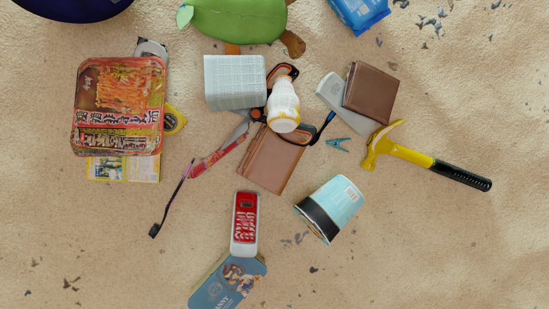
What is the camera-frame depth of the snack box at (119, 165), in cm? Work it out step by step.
Opposite edges: (86, 167), (160, 167)
Real size across the view ~ 14.7 cm
Size in pixels = 160 - 86 = 74 px
Focal length ~ 390 px
Depth = focal length * real size / size in pixels = 390 * 14.7 / 74 = 77.5 cm
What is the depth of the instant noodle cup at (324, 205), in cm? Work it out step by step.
Opposite edges: (309, 228), (355, 185)
Real size across the view ~ 13.1 cm
Size in pixels = sqrt((355 - 309)**2 + (228 - 185)**2) = 63 px
Depth = focal length * real size / size in pixels = 390 * 13.1 / 63 = 81.1 cm
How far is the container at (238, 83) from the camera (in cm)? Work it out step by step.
Opposite edges: (203, 83), (266, 83)
Real size across the view ~ 11.7 cm
Size in pixels = 266 - 203 = 63 px
Depth = focal length * real size / size in pixels = 390 * 11.7 / 63 = 72.4 cm
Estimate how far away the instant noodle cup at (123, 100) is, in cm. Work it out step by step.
Opposite edges: (118, 57), (118, 156)
Real size across the view ~ 18.1 cm
Size in pixels = 156 - 57 = 99 px
Depth = focal length * real size / size in pixels = 390 * 18.1 / 99 = 71.3 cm
